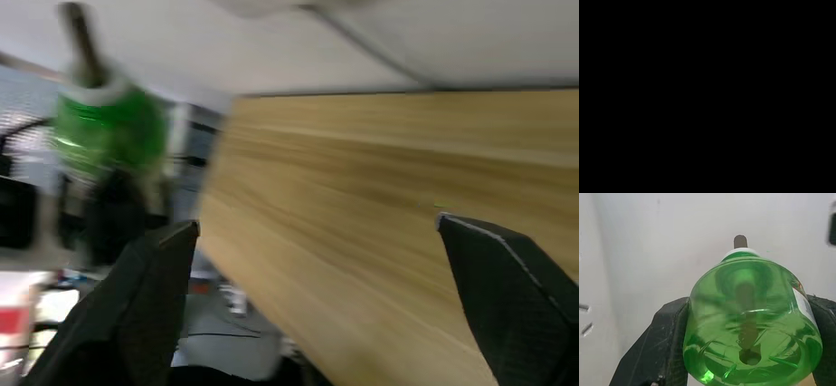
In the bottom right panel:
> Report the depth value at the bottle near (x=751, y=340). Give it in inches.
2.9 inches
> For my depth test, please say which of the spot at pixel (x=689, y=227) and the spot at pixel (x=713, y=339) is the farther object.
the spot at pixel (x=689, y=227)
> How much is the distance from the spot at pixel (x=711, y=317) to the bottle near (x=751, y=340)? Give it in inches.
0.5 inches
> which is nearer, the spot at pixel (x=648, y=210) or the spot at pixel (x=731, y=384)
the spot at pixel (x=731, y=384)
